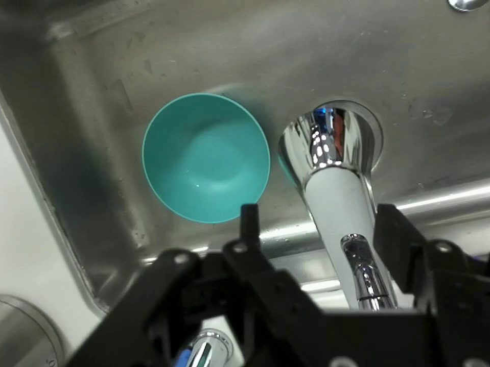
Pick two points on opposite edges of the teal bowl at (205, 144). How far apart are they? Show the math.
Actual size ≈ 17.0 cm
Edge pixels: (206, 93), (206, 222)
Size in pixels = 222 - 93 = 129 px
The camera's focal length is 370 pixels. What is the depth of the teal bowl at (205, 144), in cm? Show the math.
Distance = focal length · actual size / size in pixels = 370 · 17.0 / 129 = 48.8 cm
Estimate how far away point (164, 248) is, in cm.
59.2
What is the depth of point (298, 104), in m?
0.51
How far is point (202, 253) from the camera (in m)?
0.56
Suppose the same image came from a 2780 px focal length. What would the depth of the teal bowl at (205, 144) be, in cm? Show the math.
Distance = focal length · actual size / size in pixels = 2780 · 17.0 / 129 = 366.4 cm
